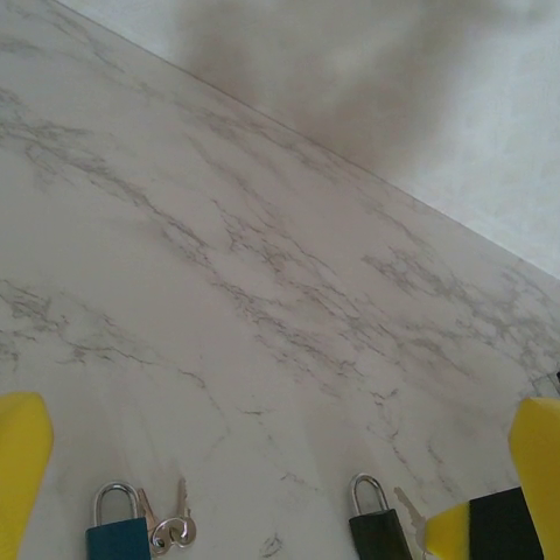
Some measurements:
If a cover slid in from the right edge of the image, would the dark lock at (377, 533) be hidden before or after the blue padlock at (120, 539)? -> Before
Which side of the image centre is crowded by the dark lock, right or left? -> Right
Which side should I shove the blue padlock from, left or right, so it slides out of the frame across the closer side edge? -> Right
